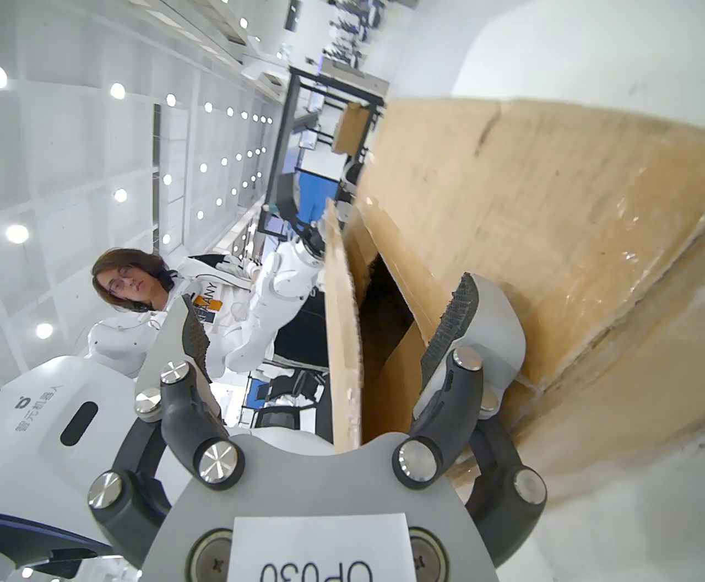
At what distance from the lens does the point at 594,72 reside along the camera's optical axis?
0.210 meters

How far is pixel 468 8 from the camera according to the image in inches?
74.58

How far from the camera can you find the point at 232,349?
0.699 m

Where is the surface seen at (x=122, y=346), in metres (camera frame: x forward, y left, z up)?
(0.553, 0.457, -0.130)

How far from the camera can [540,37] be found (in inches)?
10.92

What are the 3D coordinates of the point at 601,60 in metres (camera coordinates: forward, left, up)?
(0.203, -0.239, 0.204)

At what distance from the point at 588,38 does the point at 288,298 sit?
0.556 meters

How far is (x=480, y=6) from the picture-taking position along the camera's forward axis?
171.4cm

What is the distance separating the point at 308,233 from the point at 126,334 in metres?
0.459

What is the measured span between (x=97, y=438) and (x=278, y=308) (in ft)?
1.140

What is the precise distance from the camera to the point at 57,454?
0.323m

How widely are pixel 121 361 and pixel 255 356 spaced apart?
11.27 inches

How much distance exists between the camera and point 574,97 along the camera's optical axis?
229mm

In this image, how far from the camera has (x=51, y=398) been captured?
1.189 ft

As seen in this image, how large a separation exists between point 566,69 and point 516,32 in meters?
0.146

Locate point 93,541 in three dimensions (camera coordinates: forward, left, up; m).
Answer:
(0.314, 0.324, -0.340)

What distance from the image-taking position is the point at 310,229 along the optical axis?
456 mm
